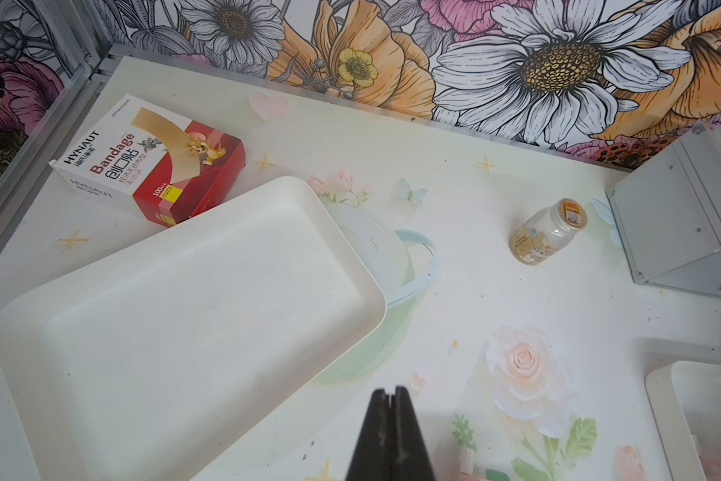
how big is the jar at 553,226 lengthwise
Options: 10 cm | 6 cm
10 cm

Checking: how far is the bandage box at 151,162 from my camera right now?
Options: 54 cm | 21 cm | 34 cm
34 cm

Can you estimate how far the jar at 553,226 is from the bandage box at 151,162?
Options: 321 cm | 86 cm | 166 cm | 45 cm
45 cm

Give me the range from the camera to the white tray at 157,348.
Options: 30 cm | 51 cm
30 cm

